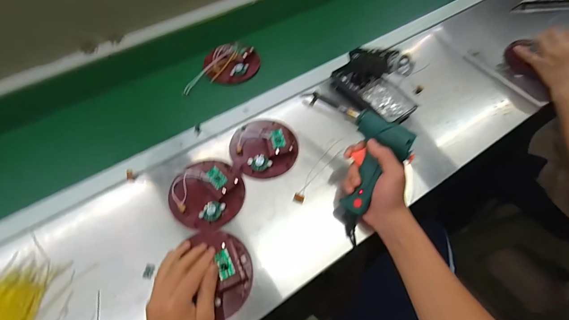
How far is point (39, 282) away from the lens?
0.397 metres

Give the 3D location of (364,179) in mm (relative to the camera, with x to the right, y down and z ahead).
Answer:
(118, 30, 412)

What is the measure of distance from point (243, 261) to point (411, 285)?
0.769 feet

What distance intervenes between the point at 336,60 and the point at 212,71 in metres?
0.265

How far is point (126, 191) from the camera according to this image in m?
0.473

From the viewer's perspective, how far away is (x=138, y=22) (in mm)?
970

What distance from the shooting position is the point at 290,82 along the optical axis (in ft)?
1.912

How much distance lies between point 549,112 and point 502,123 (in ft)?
0.711

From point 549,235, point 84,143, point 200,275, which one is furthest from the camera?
point 84,143

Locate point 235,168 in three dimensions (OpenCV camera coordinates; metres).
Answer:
(-0.085, 0.014, 0.484)

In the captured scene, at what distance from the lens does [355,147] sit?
431 millimetres

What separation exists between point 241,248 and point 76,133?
2.430ft

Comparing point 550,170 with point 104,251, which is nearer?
point 104,251

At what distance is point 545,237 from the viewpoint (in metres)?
0.751

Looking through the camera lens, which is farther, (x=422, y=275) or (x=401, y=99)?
(x=401, y=99)

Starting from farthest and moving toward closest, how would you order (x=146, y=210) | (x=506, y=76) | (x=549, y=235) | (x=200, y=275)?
(x=549, y=235)
(x=506, y=76)
(x=146, y=210)
(x=200, y=275)

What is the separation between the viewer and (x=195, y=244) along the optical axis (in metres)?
0.409

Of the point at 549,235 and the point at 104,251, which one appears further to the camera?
the point at 549,235

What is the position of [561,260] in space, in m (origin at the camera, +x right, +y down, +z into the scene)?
(0.747, 0.272, 0.751)

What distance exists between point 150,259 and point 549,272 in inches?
56.02

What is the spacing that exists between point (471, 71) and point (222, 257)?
2.165ft

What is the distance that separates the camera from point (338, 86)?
587 mm

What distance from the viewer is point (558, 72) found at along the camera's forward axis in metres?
0.558
